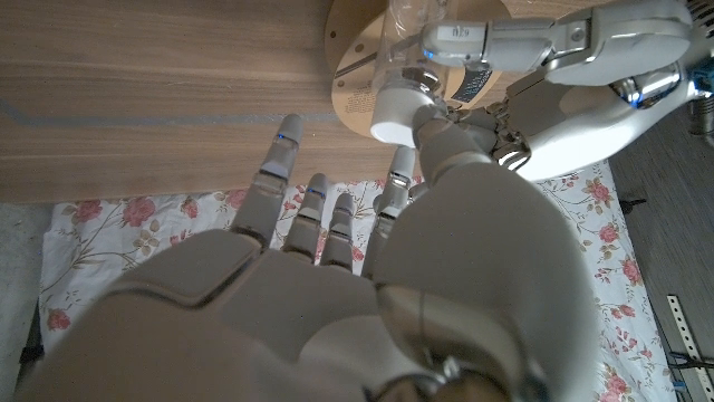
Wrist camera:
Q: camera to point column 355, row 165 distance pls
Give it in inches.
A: 23.0in
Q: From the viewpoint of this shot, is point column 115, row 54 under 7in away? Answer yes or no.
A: no
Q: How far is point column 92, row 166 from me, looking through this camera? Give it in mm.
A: 414mm
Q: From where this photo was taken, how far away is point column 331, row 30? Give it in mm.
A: 268mm
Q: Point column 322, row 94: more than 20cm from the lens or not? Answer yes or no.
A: yes
